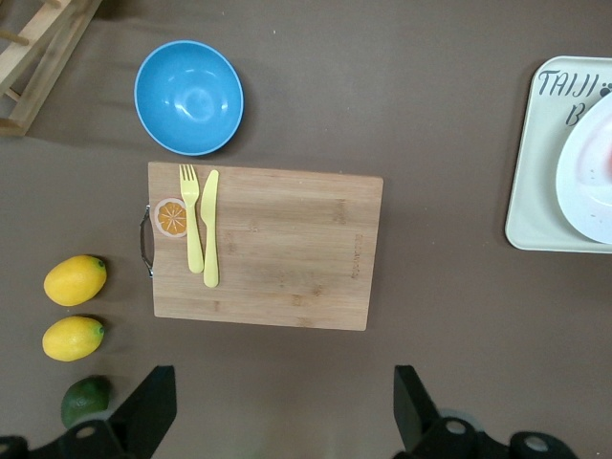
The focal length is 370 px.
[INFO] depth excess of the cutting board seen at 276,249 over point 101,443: 17.4 in
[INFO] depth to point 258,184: 20.3 in
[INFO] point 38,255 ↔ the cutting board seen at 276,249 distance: 14.2 in
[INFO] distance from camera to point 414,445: 4.4 in
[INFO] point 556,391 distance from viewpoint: 24.0 in
